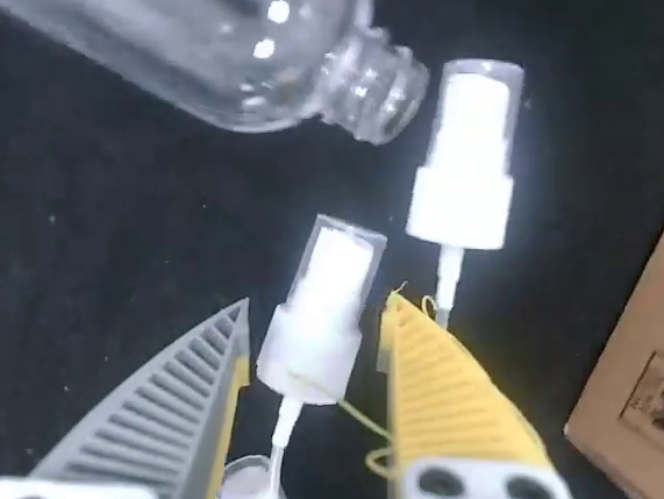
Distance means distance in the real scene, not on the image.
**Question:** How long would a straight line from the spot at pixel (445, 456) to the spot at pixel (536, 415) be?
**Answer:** 3.9 inches

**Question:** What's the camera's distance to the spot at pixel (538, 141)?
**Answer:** 5.7 inches

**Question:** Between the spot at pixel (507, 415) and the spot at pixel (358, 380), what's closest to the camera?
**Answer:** the spot at pixel (507, 415)

